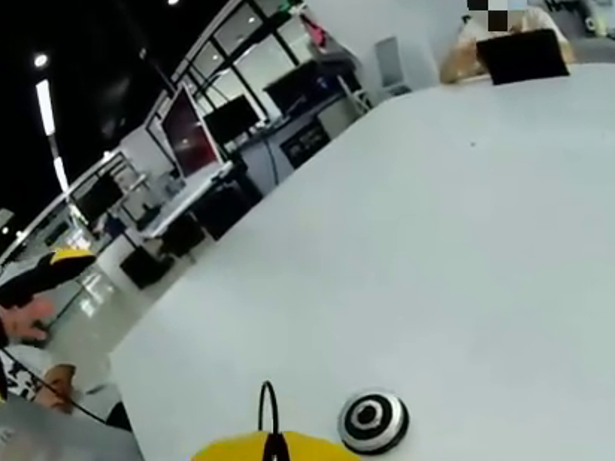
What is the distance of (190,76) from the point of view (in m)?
3.965

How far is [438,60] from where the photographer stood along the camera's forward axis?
1888mm

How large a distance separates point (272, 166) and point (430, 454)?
6.836 feet

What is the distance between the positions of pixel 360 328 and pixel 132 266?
3487mm

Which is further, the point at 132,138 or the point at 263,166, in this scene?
the point at 132,138

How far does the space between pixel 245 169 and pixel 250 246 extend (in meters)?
0.418

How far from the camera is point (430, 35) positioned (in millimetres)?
1813

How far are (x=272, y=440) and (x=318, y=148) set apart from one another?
2.290 meters

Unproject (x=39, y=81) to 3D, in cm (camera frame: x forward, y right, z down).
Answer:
(177.9, -223.0, -143.9)

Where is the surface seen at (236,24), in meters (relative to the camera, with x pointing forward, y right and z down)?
(3.209, -0.772, -2.563)

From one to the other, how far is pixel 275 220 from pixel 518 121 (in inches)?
19.28

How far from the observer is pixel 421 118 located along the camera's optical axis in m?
0.691

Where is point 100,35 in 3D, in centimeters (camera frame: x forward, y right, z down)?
(213.7, -187.8, -200.5)

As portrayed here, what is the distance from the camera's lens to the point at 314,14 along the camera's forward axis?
2039mm

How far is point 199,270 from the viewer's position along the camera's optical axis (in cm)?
59.7

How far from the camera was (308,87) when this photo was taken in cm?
257.6

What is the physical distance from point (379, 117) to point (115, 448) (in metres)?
1.004

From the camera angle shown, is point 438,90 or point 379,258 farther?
point 438,90

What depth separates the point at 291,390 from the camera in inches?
9.19

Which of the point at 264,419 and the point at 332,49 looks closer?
the point at 264,419

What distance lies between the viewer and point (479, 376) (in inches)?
6.47

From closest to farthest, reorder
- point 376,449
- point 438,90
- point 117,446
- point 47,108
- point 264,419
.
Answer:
point 376,449
point 264,419
point 117,446
point 438,90
point 47,108

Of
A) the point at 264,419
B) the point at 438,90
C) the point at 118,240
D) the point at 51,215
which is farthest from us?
the point at 51,215
